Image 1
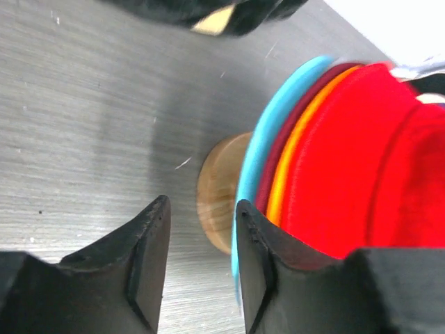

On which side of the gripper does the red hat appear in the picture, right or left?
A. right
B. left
A
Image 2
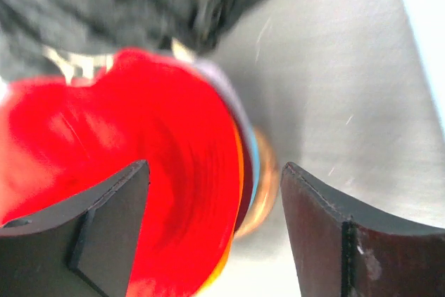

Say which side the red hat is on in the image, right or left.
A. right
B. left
B
